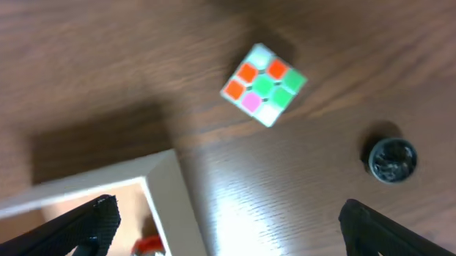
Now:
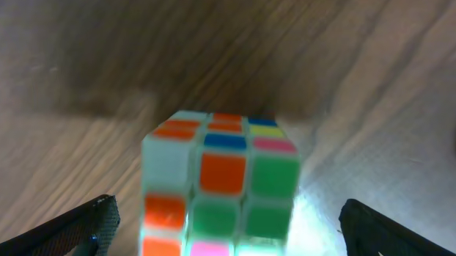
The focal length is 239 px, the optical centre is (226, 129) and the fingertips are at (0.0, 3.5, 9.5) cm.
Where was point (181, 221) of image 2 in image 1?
[251, 80]
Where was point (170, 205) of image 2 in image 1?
[251, 71]
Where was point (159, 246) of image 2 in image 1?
[237, 86]
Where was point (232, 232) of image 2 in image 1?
[266, 95]
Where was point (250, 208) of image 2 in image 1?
[278, 88]
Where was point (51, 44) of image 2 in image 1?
out of view
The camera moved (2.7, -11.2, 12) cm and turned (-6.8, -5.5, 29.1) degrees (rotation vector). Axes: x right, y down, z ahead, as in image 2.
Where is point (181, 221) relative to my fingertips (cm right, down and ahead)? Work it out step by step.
Same point in image 1: (251, 80)
Lens distortion: small
With the camera's turn undone = (251, 80) rotated by (6.8, 5.5, -29.1) degrees = (239, 38)
Disparity in y = 38 - 221 = -183 px
Pixels from centre = 38 - 129 = -91 px
Depth = (focal length * move down - pixels from centre * move ahead) / disparity = (239 * (-11.2) - (-91) * 12) / (-183) = (-2676.8 - (-1092)) / (-183) = -1584.8 / (-183) = 8.7 cm
Right of the camera = (x - centre x) * depth / focal length = (181 - 226) * 8.7 / 239 = -1.6 cm
Down from the camera = (y - centre y) * depth / focal length = (221 - 129) * 8.7 / 239 = 3.3 cm
From the fingertips = (right, down, depth) - fingertips = (-1.6, 3.3, 8.7) - (0.0, 3.5, 9.5) = (-1.6, -0.2, -0.8) cm
Between the fingers? yes
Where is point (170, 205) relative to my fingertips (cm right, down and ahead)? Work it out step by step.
Same point in image 1: (251, 71)
Lens distortion: small
With the camera's turn undone = (251, 71) rotated by (6.8, 5.5, -29.1) degrees = (235, 29)
Disparity in y = 29 - 205 = -176 px
Pixels from centre = 29 - 129 = -100 px
Depth = (focal length * move down - pixels from centre * move ahead) / disparity = (239 * (-11.2) - (-100) * 12) / (-176) = (-2676.8 - (-1200)) / (-176) = -1476.8 / (-176) = 8.4 cm
Right of the camera = (x - centre x) * depth / focal length = (170 - 226) * 8.4 / 239 = -2.0 cm
Down from the camera = (y - centre y) * depth / focal length = (205 - 129) * 8.4 / 239 = 2.7 cm
From the fingertips = (right, down, depth) - fingertips = (-2.0, 2.7, 8.4) - (0.0, 3.5, 9.5) = (-2.0, -0.8, -1.1) cm
Between the fingers? maybe
